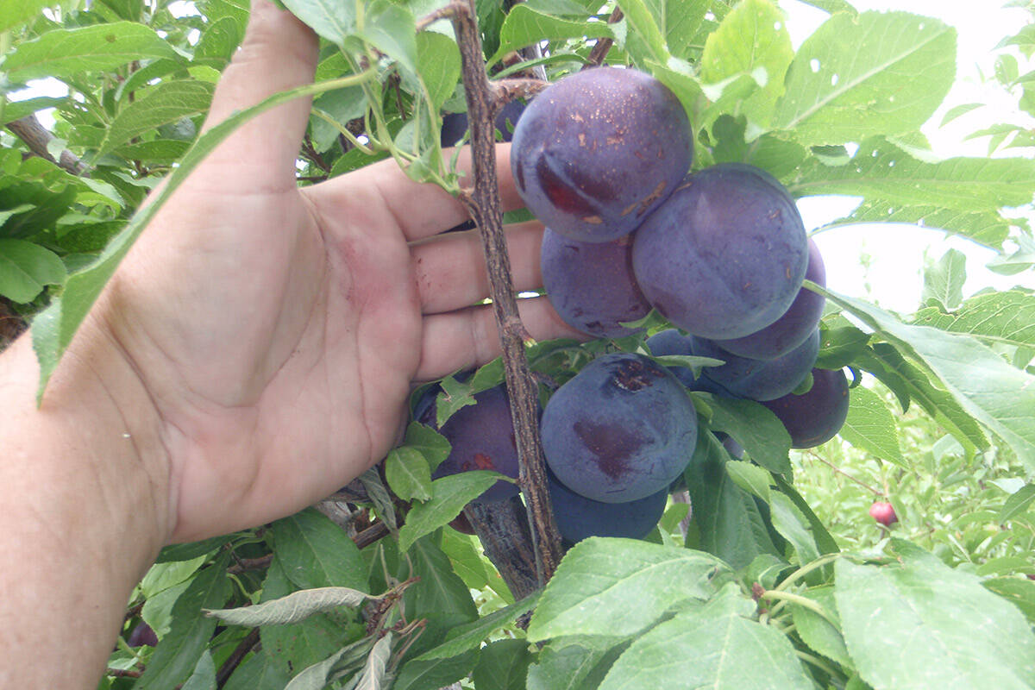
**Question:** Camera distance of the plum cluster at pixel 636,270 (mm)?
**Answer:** 331 mm

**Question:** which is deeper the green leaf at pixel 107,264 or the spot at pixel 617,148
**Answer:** The spot at pixel 617,148

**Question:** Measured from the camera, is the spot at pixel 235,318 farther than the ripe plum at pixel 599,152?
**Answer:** Yes

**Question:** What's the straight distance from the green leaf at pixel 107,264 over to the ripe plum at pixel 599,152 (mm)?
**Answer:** 152 mm

